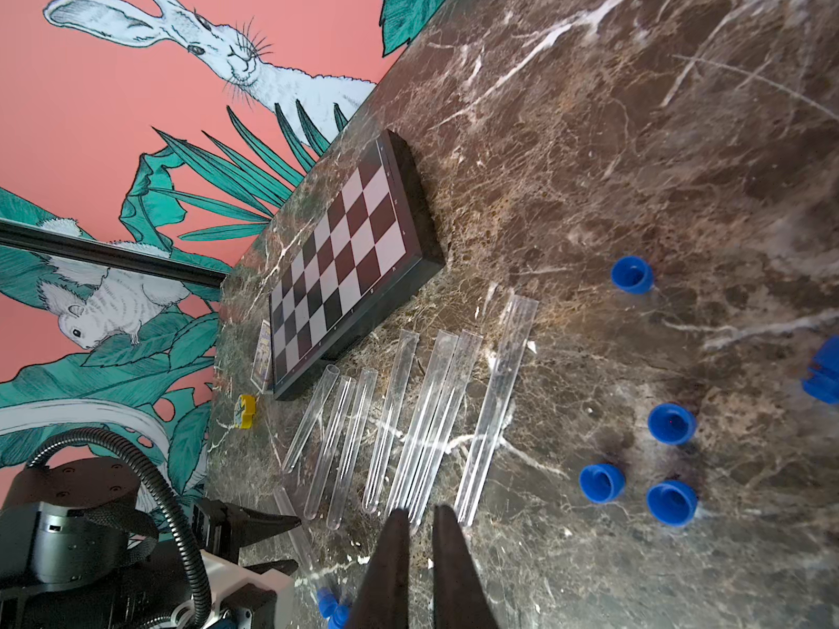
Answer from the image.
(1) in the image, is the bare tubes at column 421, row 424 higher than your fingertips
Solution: yes
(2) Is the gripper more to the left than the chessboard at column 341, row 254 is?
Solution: no
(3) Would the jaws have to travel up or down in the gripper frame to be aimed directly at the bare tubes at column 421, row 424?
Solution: down
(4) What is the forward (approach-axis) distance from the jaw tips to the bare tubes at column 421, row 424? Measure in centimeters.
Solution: 15.6 centimeters
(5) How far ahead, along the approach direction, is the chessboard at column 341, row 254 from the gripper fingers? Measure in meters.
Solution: 0.285 meters
